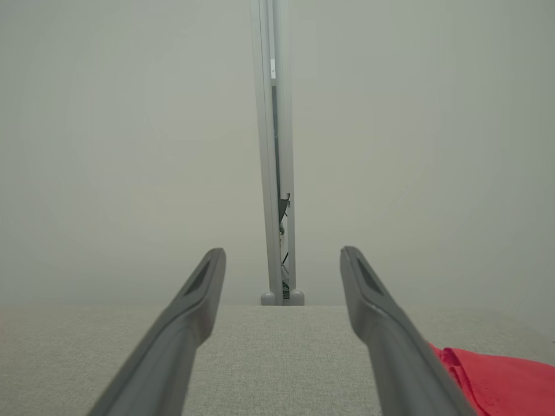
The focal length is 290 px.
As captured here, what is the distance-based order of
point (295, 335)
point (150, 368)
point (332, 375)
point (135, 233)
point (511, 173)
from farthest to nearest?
1. point (135, 233)
2. point (511, 173)
3. point (295, 335)
4. point (332, 375)
5. point (150, 368)

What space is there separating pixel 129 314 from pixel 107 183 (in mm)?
379

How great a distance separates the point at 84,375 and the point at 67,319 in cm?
17.7

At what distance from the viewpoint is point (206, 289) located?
3.33 inches

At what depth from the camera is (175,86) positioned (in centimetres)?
63.9

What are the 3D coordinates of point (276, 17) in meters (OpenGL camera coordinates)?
(-0.003, 0.387, -0.605)

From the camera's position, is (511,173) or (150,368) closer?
(150,368)

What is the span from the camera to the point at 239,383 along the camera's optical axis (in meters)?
0.279

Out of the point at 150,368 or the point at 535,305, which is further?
the point at 535,305

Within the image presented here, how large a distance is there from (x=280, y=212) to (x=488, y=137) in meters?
0.475

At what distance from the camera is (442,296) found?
2.244 ft

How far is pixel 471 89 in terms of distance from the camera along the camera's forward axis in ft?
1.936

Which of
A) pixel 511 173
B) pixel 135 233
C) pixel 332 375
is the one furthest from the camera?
pixel 135 233

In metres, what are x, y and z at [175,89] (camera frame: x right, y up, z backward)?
(-0.221, 0.257, -0.640)

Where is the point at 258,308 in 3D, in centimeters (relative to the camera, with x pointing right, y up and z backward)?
(-3.0, -15.9, -43.9)

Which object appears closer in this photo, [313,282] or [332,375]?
[332,375]

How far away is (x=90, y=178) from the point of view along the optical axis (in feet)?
2.266

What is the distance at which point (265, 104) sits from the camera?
639mm

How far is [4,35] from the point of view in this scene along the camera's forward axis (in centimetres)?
63.6

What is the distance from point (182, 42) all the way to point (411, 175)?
56.6cm

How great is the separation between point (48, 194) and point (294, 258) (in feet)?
2.073

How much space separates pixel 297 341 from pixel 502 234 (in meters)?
0.580

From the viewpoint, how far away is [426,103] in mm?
605
